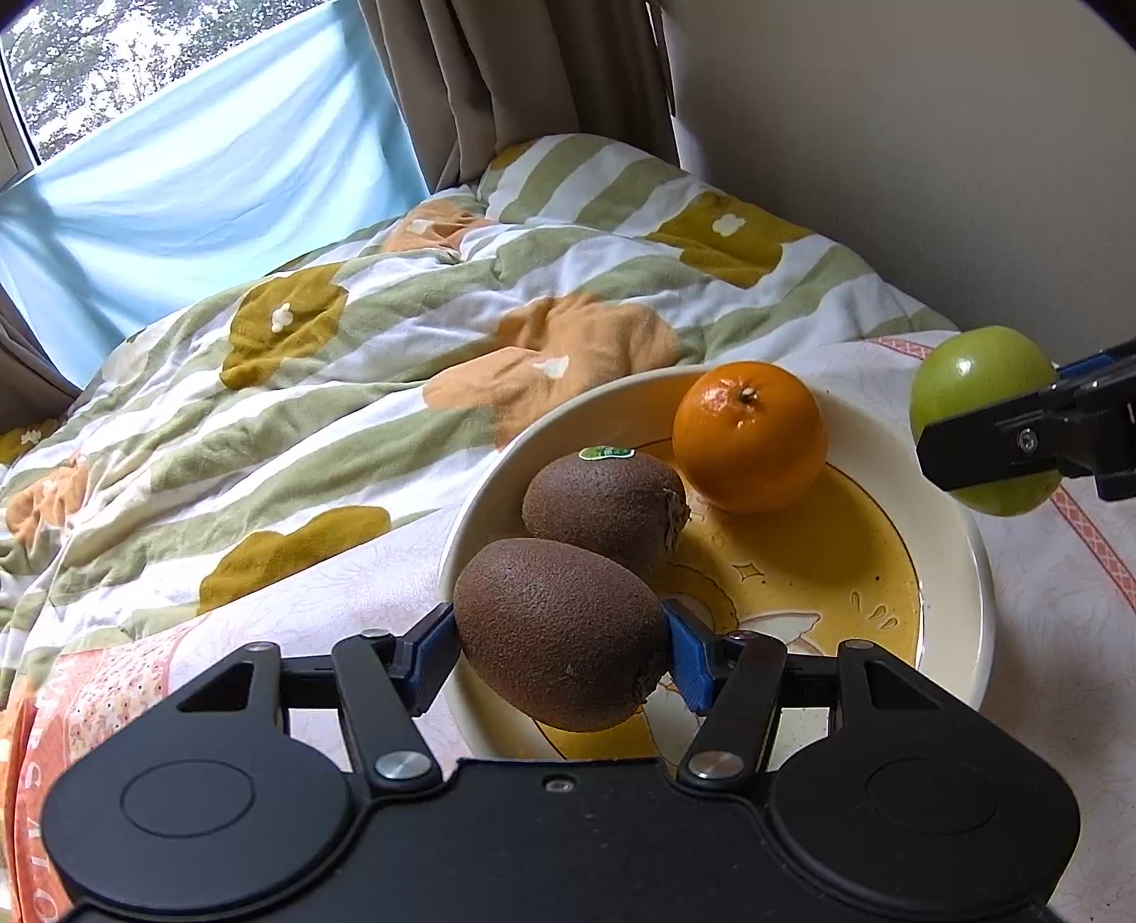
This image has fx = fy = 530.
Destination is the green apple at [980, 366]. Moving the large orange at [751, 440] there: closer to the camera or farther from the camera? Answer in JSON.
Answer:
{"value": "closer"}
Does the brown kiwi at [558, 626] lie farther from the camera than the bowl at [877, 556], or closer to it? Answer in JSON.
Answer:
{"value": "closer"}
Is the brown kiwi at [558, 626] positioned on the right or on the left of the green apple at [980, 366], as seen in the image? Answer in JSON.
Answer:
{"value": "left"}
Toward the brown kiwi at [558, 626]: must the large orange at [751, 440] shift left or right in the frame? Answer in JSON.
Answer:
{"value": "left"}
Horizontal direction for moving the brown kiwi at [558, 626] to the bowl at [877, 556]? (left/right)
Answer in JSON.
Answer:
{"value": "right"}
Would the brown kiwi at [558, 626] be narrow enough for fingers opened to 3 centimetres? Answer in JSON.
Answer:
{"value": false}
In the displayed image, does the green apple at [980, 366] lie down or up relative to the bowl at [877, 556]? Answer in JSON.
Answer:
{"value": "up"}
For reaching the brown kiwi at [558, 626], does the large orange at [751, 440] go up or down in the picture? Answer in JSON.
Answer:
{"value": "down"}
